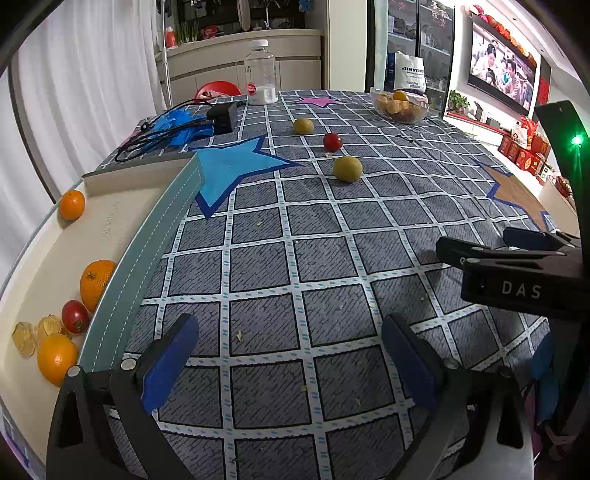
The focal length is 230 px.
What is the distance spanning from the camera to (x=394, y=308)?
117mm

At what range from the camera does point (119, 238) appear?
6.29 inches

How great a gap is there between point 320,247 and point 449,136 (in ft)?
1.280

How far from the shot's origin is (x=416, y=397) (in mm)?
62

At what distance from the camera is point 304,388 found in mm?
94

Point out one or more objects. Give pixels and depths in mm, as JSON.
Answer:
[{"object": "cream tray", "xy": [111, 222], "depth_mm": 176}, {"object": "red tomato", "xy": [332, 141], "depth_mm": 236}]

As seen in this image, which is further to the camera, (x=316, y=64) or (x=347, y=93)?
(x=316, y=64)

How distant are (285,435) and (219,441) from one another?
0.105 ft

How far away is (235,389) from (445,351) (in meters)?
0.116

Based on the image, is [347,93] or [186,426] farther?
[347,93]

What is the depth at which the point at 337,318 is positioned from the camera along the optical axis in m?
0.117

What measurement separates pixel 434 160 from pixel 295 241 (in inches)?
9.46

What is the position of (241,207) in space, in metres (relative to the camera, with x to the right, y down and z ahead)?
(-0.040, -0.037, 0.182)

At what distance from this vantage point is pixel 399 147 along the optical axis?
10.13 inches

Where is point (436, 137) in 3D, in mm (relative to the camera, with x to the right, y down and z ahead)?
(257, -201, 298)

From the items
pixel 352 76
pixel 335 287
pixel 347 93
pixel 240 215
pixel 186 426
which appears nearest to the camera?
pixel 186 426

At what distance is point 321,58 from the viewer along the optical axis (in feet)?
3.629

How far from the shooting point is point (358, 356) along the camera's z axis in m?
0.102
